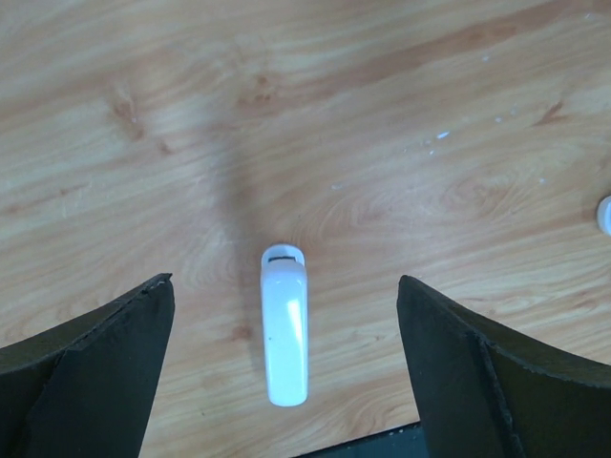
Input: I need to know which of the white stapler at (285, 330) and the point at (93, 347) is farther from the camera. Tell me briefly.
Output: It would be the white stapler at (285, 330).
Input: What's the depth to the point at (127, 185)? Tell me briefly.
Output: Its depth is about 27.4 centimetres.
Input: Distance of the point at (28, 151) from the lens? Tell me briefly.
Output: Somewhere near 26.5 centimetres.
Input: What's the z-distance of the point at (133, 95) from the camera? Tell me briefly.
Output: Roughly 26.2 centimetres from the viewpoint.
Input: Length of the straight line joining the point at (93, 347) and the white stapler at (285, 330)? Tell me briefly.
Output: The distance is about 17.5 centimetres.
Input: Checking: how far is the point at (10, 221) from my camera right now? Tell me briefly.
Output: It's about 27.3 centimetres away.
